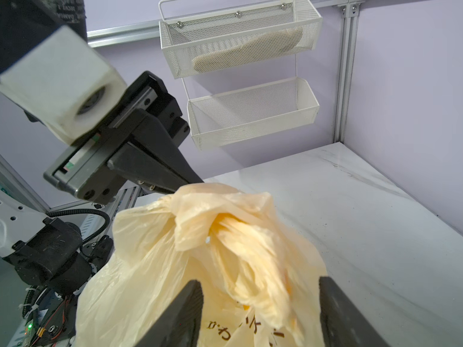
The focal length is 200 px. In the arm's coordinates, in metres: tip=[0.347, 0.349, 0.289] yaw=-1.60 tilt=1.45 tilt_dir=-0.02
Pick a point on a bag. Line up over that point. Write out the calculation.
Bag: at (211, 234)
Going straight down, the gripper lands at: (255, 288)
Error right in the image ≈ -0.021 m
Error up in the image ≈ 0.019 m
Image right, in the arm's axes = (cos(yaw), sin(yaw)) = (cos(-1.60), sin(-1.60)) = (-0.029, -1.000)
Image up, in the arm's axes = (-sin(yaw), cos(yaw)) = (1.000, -0.029)
Move = error right × image right + error up × image up = -0.021 × (-0.029, -1.000) + 0.019 × (1.000, -0.029) = (0.020, 0.020) m
Target = tip + move = (0.347, 0.349) + (0.020, 0.020) = (0.367, 0.369) m
Length of the move = √(0.020² + 0.020²) = 0.028 m
Lined up before the move (within 0.02 m)? 0.028 ≥ 0.02, so no
